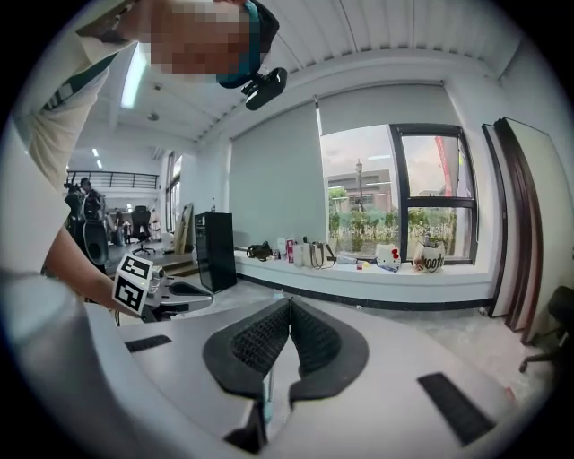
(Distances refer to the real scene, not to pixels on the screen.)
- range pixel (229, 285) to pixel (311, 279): 4.2 feet
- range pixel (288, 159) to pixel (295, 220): 3.2 feet
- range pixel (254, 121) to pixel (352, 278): 10.1 feet
